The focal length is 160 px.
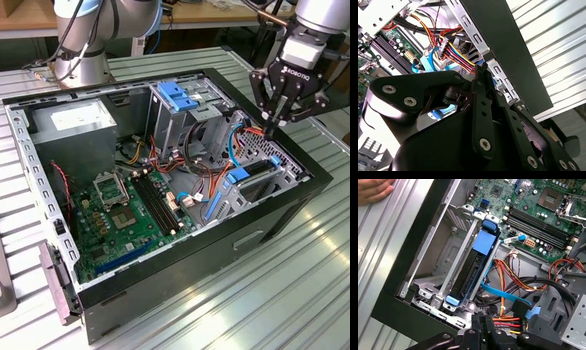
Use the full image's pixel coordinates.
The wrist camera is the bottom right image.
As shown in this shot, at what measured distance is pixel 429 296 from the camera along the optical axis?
7.77 inches

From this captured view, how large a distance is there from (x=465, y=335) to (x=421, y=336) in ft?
0.332

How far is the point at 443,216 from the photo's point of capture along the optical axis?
25.4 centimetres

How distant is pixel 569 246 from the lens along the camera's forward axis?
11.94 inches

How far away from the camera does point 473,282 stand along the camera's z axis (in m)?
0.204

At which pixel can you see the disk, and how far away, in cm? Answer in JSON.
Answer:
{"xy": [476, 266], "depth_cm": 19.9}

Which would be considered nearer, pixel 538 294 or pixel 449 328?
pixel 449 328

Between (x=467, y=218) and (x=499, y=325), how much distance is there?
0.153 meters

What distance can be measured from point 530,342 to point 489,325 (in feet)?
0.114

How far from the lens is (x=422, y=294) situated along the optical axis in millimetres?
197

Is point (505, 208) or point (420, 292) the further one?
point (505, 208)

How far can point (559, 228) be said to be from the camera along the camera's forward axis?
0.321 m

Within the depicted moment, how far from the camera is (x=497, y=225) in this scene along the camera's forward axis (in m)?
0.194

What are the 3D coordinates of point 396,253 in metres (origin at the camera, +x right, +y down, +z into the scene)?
(-0.180, -0.025, 0.368)

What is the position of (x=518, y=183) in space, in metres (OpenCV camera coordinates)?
(0.097, -0.170, 0.323)

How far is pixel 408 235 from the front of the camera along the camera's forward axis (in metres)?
0.184

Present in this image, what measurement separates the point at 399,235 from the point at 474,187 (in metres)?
0.208

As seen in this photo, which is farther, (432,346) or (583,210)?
(583,210)
